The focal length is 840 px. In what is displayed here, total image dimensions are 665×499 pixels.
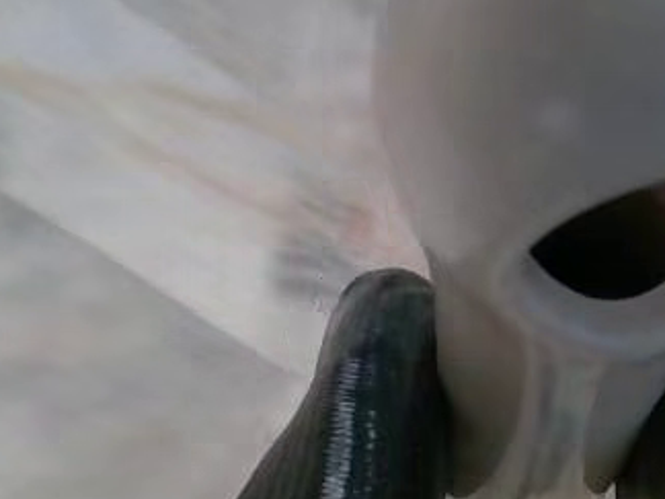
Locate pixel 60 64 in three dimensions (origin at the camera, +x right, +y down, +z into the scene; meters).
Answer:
(-0.297, -0.204, 0.994)

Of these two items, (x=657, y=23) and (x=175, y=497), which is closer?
(x=657, y=23)

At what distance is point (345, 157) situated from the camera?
1.078m

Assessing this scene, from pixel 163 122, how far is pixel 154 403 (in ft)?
1.097

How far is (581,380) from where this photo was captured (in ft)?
0.207

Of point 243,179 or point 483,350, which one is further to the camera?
point 243,179

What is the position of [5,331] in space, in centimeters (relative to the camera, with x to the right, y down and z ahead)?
(-30.6, 7.9, 84.8)

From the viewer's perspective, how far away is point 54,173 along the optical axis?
0.923 m

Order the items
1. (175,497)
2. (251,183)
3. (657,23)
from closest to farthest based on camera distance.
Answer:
(657,23) < (175,497) < (251,183)

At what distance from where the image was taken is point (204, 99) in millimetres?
1042

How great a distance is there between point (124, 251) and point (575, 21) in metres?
0.869

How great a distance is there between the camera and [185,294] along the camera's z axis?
35.42 inches

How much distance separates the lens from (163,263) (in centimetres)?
91.0

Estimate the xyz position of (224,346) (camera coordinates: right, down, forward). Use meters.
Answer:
(-0.107, 0.100, 0.885)

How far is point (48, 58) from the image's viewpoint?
994 mm

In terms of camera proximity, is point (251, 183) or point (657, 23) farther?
point (251, 183)

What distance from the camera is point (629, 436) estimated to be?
72 mm

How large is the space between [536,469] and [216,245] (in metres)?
0.874

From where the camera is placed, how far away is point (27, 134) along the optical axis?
3.070 ft

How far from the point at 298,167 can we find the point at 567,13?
0.979 metres

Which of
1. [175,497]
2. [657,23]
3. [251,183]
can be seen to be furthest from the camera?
[251,183]

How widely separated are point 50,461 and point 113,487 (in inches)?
2.46
